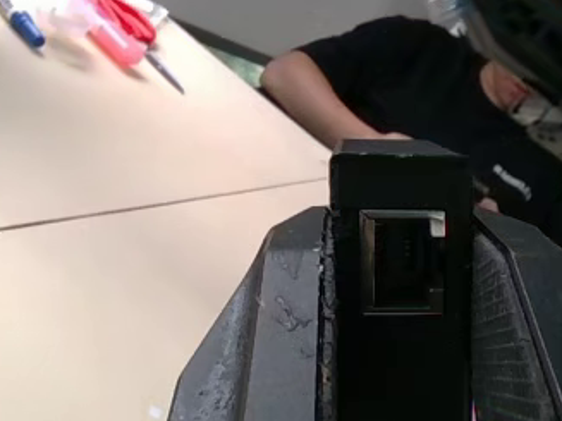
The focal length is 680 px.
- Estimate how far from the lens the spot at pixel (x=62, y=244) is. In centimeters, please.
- 29.7 cm
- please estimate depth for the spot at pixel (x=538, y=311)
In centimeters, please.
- 6.7 cm
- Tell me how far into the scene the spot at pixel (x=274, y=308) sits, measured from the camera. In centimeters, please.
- 7.1 cm
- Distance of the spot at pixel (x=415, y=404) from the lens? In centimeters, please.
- 8.9 cm
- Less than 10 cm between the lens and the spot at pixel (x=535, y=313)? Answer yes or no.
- yes
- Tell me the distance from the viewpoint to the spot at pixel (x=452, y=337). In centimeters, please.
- 8.9 cm
